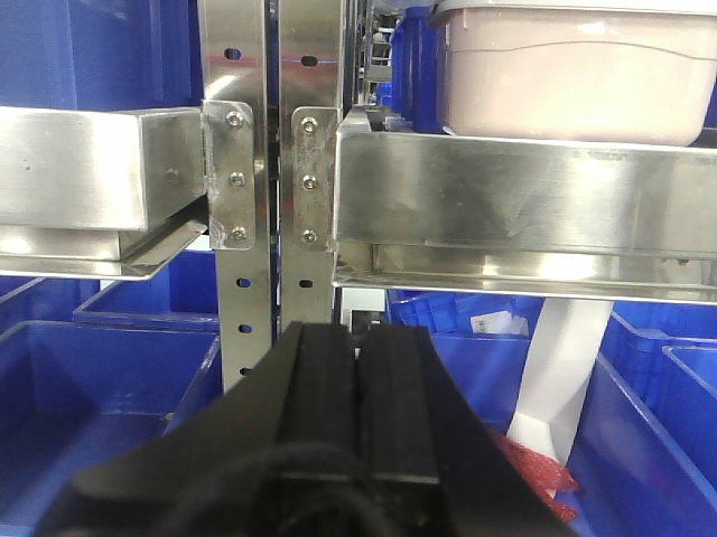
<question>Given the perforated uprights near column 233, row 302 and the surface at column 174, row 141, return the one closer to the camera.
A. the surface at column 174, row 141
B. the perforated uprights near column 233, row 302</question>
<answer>A.</answer>
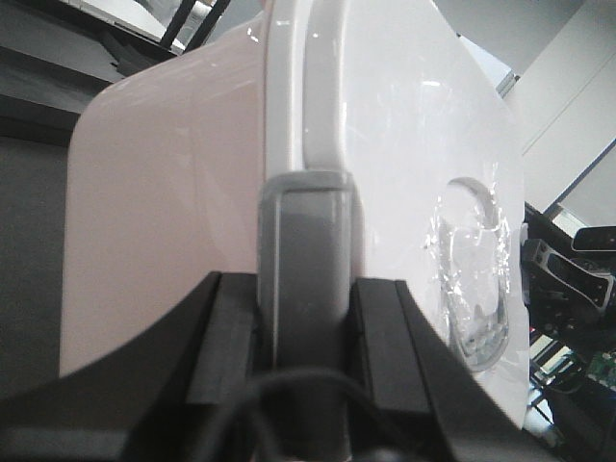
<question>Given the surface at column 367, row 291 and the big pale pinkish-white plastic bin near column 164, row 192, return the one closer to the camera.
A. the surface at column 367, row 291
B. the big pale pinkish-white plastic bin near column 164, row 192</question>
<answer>A.</answer>
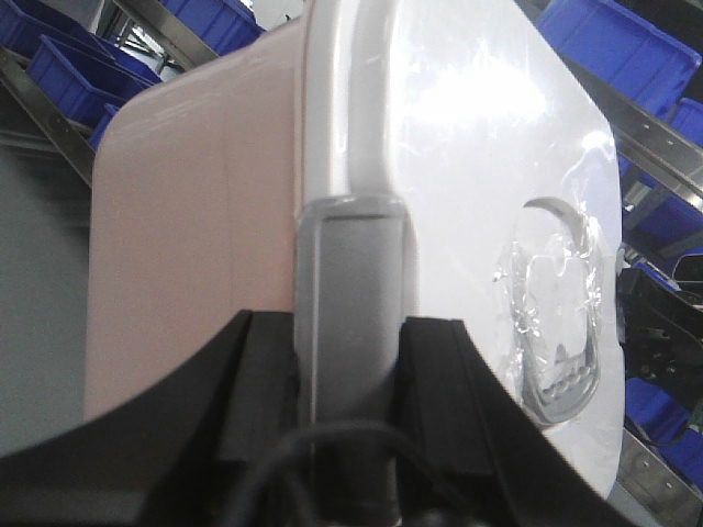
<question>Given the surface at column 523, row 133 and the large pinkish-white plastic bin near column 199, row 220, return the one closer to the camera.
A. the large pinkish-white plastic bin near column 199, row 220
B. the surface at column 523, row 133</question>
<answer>A.</answer>
